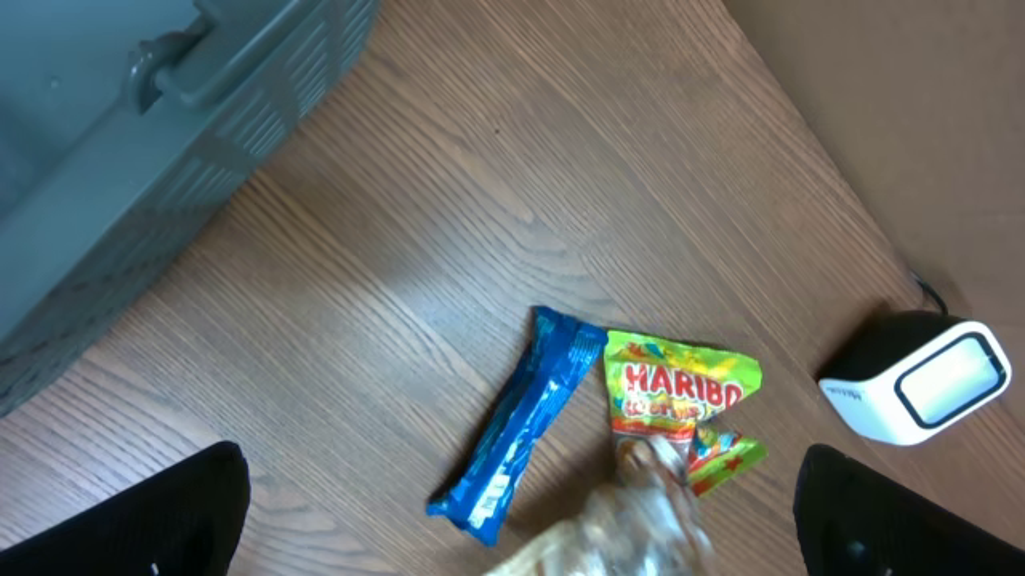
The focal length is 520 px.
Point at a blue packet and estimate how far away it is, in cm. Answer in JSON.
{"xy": [567, 344], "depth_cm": 39.0}
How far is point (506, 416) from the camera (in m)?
0.41
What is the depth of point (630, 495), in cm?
38.0
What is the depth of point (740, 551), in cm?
50.9
